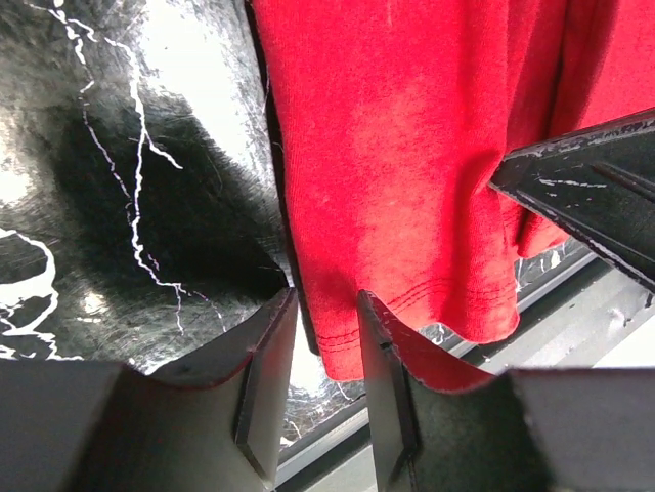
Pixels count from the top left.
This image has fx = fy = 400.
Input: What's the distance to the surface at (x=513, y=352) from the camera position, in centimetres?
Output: about 27.2 cm
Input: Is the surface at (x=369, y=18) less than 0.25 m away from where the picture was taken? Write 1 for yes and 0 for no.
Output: 1
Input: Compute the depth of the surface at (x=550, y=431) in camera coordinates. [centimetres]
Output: about 3.3 cm
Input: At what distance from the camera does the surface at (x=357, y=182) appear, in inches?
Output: about 5.5 in
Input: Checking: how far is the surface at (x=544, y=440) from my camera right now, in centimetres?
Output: about 3.4 cm
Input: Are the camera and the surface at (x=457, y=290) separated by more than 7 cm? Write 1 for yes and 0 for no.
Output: 1
